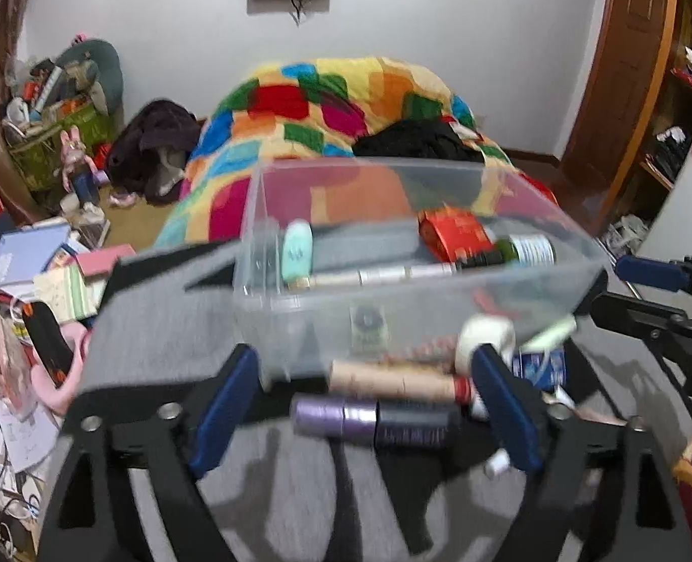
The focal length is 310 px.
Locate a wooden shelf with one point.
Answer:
[667, 117]

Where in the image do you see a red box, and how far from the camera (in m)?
(453,232), 0.268 m

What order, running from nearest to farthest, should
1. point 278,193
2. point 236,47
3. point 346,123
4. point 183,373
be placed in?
point 183,373
point 278,193
point 346,123
point 236,47

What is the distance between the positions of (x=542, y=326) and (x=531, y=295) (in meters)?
0.062

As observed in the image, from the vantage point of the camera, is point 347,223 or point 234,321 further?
point 347,223

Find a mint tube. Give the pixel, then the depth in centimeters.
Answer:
(296, 255), 24.4 centimeters

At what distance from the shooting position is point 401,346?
17.7 cm

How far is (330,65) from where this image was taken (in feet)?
2.405

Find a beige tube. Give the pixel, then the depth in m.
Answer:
(390, 383), 0.150 m

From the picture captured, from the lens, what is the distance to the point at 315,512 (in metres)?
0.122

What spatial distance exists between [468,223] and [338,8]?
5.127ft

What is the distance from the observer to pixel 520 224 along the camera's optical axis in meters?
0.273

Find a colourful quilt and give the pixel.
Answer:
[314, 107]

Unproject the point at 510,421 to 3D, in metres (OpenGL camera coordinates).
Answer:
(0.044, -0.039, -0.070)

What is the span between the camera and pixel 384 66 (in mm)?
732

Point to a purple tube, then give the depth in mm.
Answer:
(337, 419), 145 mm

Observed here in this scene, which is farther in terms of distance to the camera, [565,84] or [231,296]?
[565,84]

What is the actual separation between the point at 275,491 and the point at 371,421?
0.064m

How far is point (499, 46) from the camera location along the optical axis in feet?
4.295

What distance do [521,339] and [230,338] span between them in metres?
0.211

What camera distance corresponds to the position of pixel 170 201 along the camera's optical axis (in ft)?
2.470

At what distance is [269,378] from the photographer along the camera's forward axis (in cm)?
17.3

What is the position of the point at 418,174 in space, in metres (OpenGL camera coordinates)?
(0.067, 0.099, -0.272)
